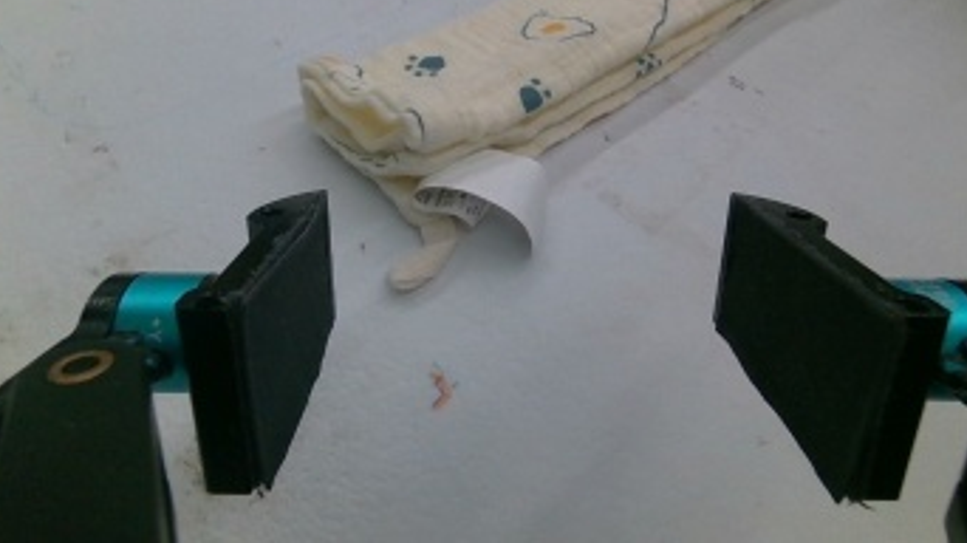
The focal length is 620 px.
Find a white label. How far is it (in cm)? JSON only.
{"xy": [490, 193], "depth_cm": 18.9}
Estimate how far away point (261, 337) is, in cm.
7.5
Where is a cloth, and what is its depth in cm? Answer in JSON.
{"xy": [575, 41], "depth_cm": 23.4}
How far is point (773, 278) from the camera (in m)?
0.09
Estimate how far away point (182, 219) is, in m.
0.20
